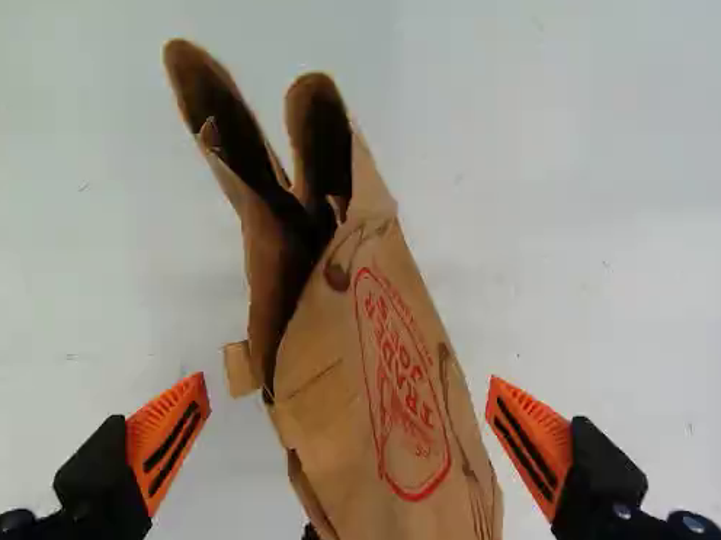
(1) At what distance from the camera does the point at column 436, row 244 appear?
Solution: 464 millimeters
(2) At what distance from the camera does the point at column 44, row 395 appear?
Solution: 407 millimeters
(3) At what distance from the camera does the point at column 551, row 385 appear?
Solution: 481 millimeters
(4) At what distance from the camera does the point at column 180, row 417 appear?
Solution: 140 millimeters
